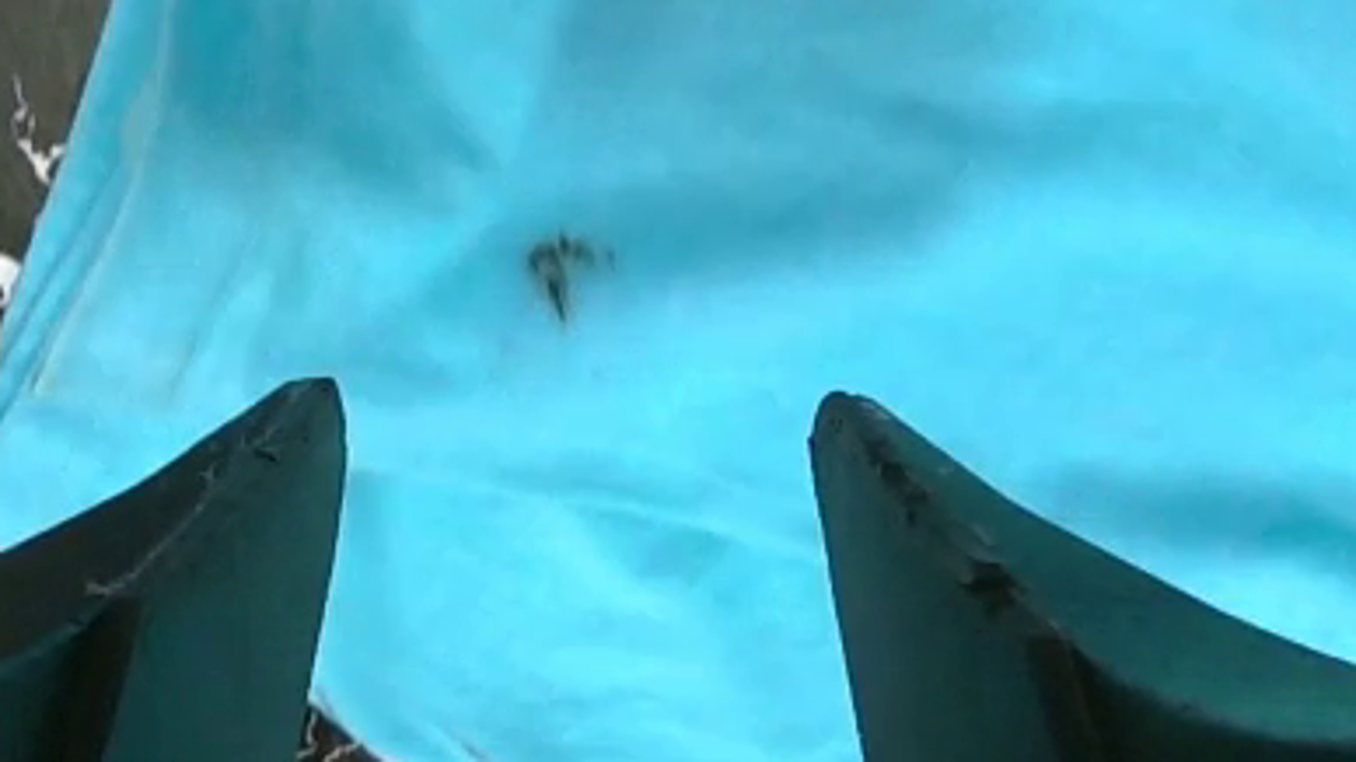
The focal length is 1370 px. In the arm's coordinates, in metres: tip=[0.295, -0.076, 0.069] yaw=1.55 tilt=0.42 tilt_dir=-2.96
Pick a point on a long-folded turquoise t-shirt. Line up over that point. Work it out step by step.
Long-folded turquoise t-shirt: at (648, 36)
Where the gripper would land: (615, 223)
Error right in the image ≈ 0.004 m
Error up in the image ≈ 0.028 m
Image right, in the arm's axes = (cos(yaw), sin(yaw)) = (cos(1.55), sin(1.55)) = (0.021, 1.000)
Image up, in the arm's axes = (-sin(yaw), cos(yaw)) = (-1.000, 0.021)
Move = error right × image right + error up × image up = 0.004 × (0.021, 1.000) + 0.028 × (-1.000, 0.021) = (-0.028, 0.005) m
New position = tip + move = (0.295, -0.076) + (-0.028, 0.005) = (0.267, -0.071) m
Distance to move = √((-0.028)² + 0.005²) = 0.028 m
Lined up before the move (within 0.02 m)? 0.028 ≥ 0.02, so no
